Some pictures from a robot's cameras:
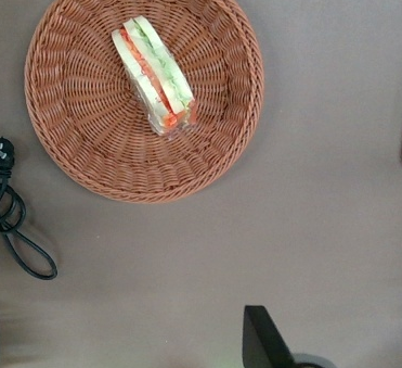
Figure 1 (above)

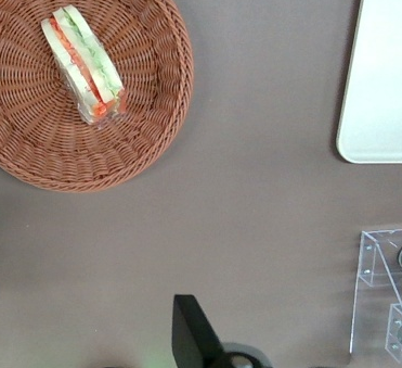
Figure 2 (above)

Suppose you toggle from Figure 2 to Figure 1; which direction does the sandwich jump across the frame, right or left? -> Right.
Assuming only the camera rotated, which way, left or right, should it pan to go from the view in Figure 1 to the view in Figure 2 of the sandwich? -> Right.
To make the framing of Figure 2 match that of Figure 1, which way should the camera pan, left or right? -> Left.
